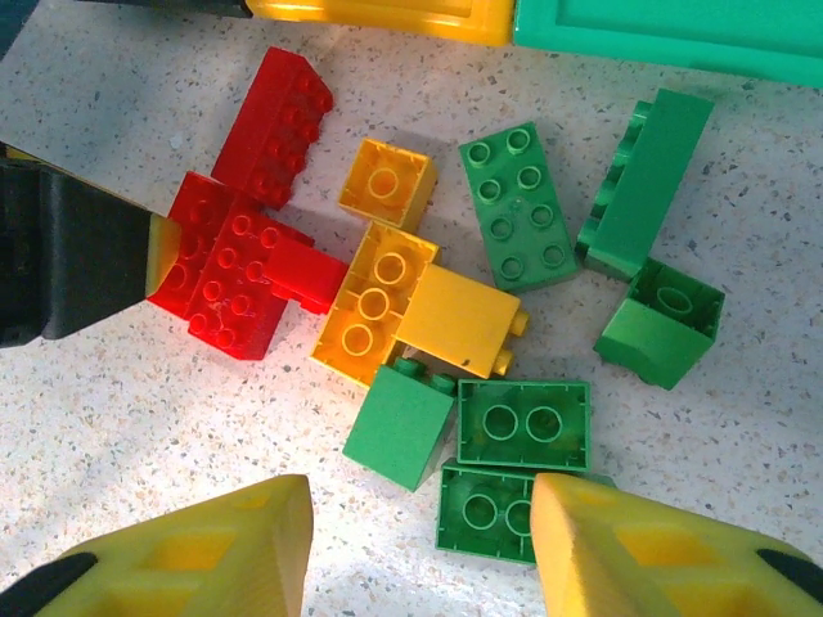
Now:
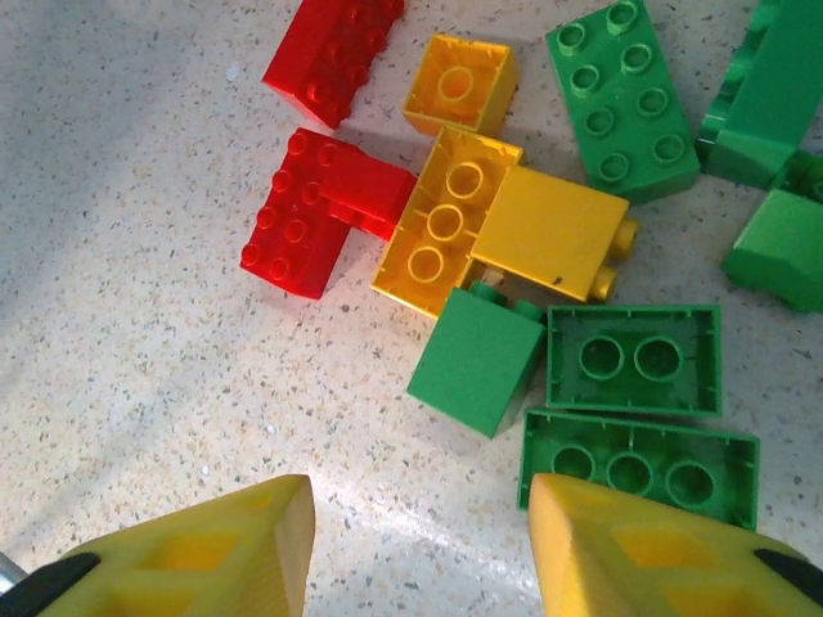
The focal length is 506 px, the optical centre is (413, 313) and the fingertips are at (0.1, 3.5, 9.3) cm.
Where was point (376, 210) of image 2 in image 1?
[313, 294]
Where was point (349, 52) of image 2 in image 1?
[288, 145]
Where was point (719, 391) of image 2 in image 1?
[588, 451]
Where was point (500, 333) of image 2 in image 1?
[420, 404]
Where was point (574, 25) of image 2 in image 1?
[480, 143]
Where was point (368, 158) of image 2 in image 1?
[306, 243]
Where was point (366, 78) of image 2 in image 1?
[305, 164]
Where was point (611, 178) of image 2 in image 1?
[509, 276]
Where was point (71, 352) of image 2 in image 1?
[10, 404]
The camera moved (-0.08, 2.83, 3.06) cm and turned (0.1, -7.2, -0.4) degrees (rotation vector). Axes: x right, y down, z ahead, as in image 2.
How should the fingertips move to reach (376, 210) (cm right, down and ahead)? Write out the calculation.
Match in image 1: (313, 294)
Lens distortion: small
Corrected for the turn = (313, 294) rotated by (-0.1, 7.2, 0.4) degrees = (378, 295)
Shift in y = 295 − 210 = 85 px
Pixels from centre = 295 − 313 = -18 px
Depth = (focal length × move down − pixels from centre × move ahead) / shift = (506 × 2.83 − (-18) × 3.06) / 85 = (1431.98 − (-55.08)) / 85 = 1487.06 / 85 = 17.5 cm
Right of the camera = (x − centre x) × depth / focal length = (376 − 413) × 17.5 / 506 = -1.3 cm
Down from the camera = (y − centre y) × depth / focal length = (210 − 313) × 17.5 / 506 = -3.6 cm
Offset = (right, down, depth) − fingertips = (-1.3, -3.6, 17.5) − (0.1, 3.5, 9.3) = (-1.4, -7.1, 8.2) cm
Is that point where the fingertips would close? no
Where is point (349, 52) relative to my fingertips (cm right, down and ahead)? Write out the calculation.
Match in image 1: (288, 145)
Lens distortion: small
Corrected for the turn = (288, 145) rotated by (-0.1, 7.2, 0.4) degrees = (355, 149)
Shift in y = 149 − 52 = 97 px
Pixels from centre = 149 − 313 = -164 px
Depth = (focal length × move down − pixels from centre × move ahead) / shift = (506 × 2.83 − (-164) × 3.06) / 97 = (1431.98 − (-501.84)) / 97 = 1933.82 / 97 = 19.9 cm
Right of the camera ≈ -2.6 cm
Down from the camera ≈ -10.4 cm
Offset = (right, down, depth) − fingertips = (-2.6, -10.4, 19.9) − (0.1, 3.5, 9.3) = (-2.7, -13.9, 10.6) cm
Is that point where the fingertips would close? no
